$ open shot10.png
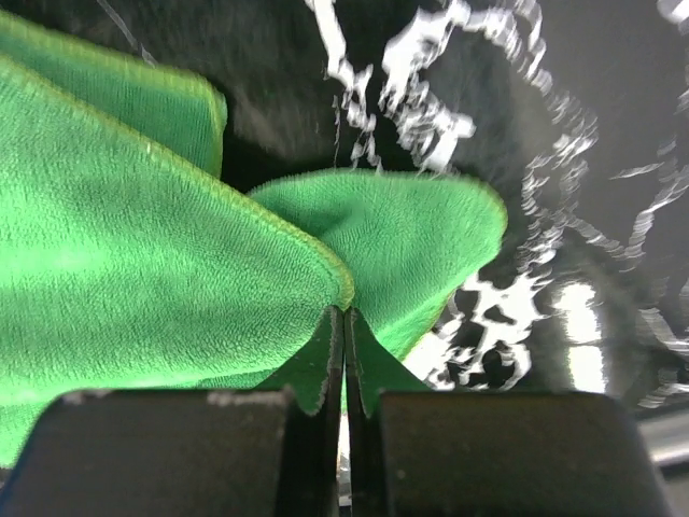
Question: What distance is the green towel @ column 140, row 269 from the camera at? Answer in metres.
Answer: 0.137

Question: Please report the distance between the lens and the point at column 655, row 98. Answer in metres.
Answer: 0.149

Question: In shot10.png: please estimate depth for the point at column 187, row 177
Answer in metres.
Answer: 0.135

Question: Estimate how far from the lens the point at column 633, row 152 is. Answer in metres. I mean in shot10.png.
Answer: 0.158

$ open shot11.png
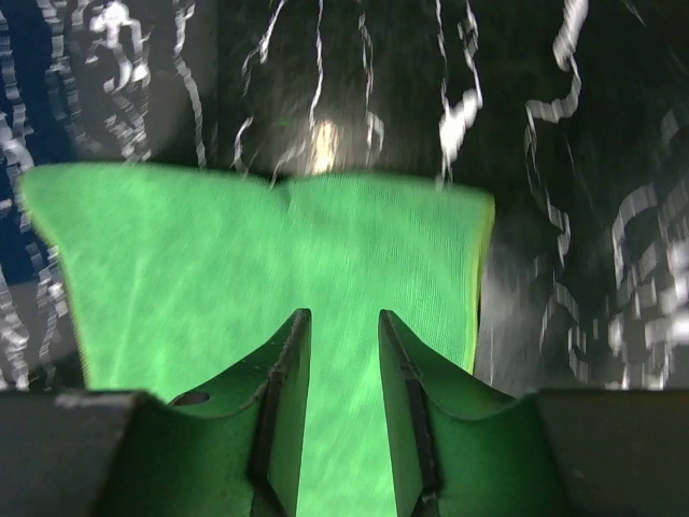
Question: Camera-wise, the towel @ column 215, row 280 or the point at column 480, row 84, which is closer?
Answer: point at column 480, row 84

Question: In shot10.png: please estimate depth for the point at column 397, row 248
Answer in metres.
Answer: 0.145

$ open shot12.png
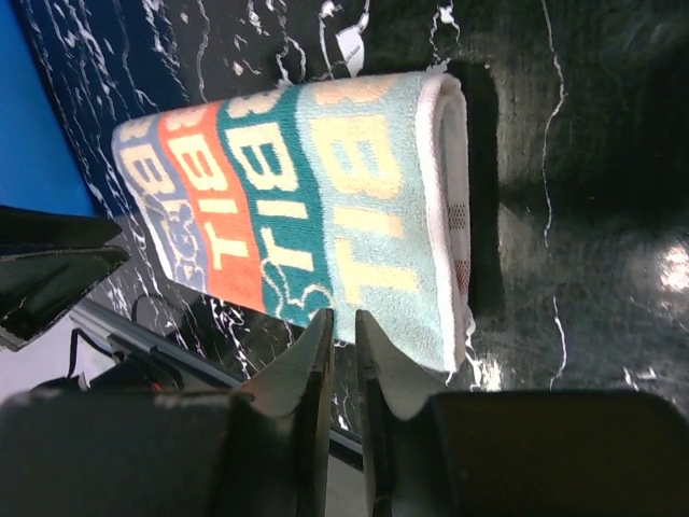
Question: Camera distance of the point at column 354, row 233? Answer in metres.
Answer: 0.195

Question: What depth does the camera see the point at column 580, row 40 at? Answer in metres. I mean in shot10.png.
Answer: 0.140

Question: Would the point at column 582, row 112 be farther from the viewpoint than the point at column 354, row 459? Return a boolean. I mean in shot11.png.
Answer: false

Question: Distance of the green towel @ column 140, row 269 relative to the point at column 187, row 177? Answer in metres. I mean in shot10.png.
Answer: 0.034

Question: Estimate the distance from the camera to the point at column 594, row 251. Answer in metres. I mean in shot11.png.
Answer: 0.189

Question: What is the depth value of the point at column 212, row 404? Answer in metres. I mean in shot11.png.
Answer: 0.069

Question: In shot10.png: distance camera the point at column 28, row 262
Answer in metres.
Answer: 0.134

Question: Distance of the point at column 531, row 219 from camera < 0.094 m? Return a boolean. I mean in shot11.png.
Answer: false

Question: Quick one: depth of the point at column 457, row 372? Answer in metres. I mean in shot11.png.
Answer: 0.090

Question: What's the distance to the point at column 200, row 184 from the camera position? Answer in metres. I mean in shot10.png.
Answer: 0.136

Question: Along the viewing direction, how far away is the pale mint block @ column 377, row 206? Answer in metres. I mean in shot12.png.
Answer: 0.179

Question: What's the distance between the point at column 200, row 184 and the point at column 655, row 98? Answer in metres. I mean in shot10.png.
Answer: 0.161

